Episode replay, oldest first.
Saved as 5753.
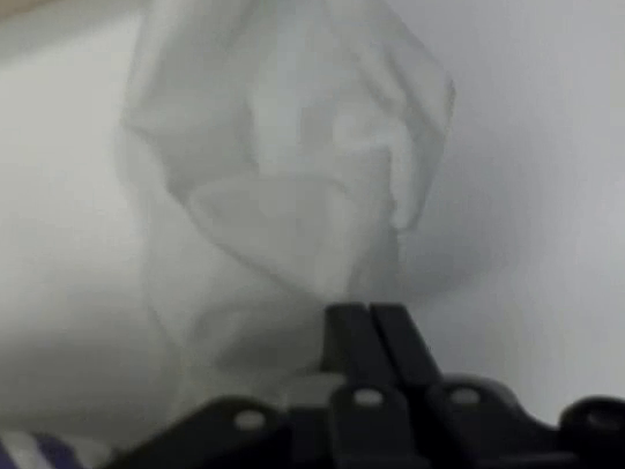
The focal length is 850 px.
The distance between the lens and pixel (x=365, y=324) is 16 cm.
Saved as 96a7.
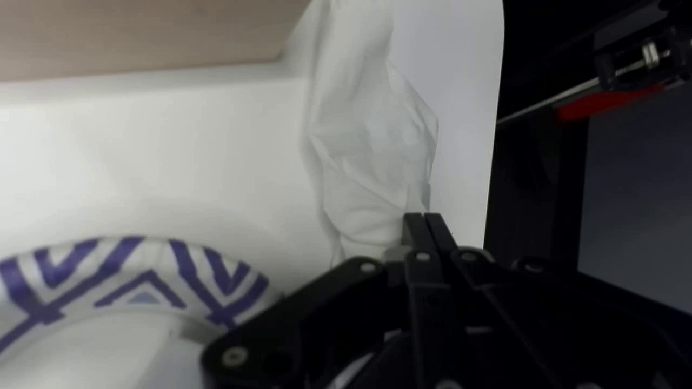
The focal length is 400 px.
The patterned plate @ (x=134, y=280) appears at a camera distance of 14 cm.
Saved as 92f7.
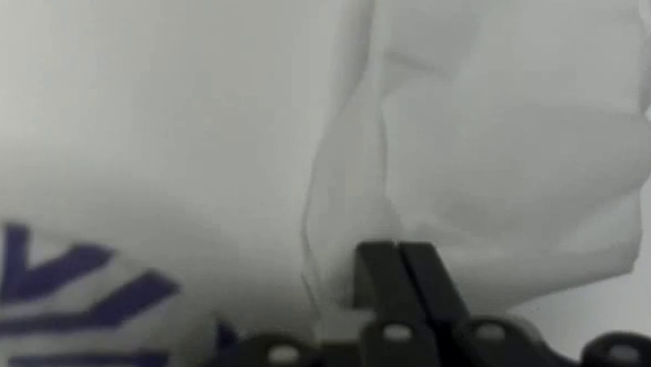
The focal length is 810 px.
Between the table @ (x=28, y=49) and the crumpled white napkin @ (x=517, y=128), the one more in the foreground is the table.
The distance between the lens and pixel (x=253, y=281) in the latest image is 17 cm.
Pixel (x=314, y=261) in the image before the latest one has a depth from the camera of 19 cm.
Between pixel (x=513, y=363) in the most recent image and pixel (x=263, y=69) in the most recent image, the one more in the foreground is pixel (x=513, y=363) in the most recent image.
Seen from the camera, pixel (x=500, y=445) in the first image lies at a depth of 12 cm.
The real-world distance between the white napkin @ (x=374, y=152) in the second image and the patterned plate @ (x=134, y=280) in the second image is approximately 11 cm.
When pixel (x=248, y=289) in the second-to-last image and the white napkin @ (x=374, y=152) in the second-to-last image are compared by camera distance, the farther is the white napkin @ (x=374, y=152) in the second-to-last image.
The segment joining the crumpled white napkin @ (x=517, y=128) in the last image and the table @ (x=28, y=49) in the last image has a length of 10 cm.
